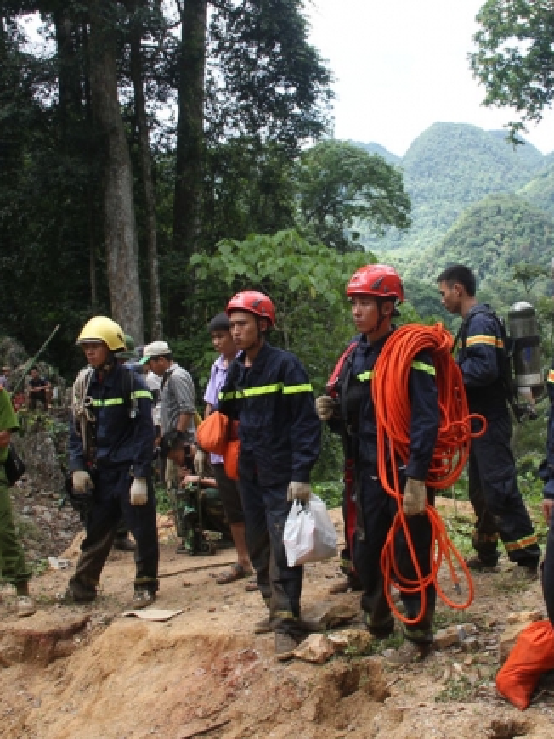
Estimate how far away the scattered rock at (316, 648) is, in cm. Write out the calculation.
Edge pixels: (293, 651), (335, 651)
Physical size ≈ 21.8 cm
Size in pixels = 335 − 293 = 42 px
Focal length ≈ 830 px
Distance from the camera = focal length × physical size ÷ size in pixels = 830 × 21.8 ÷ 42 = 430.8 cm
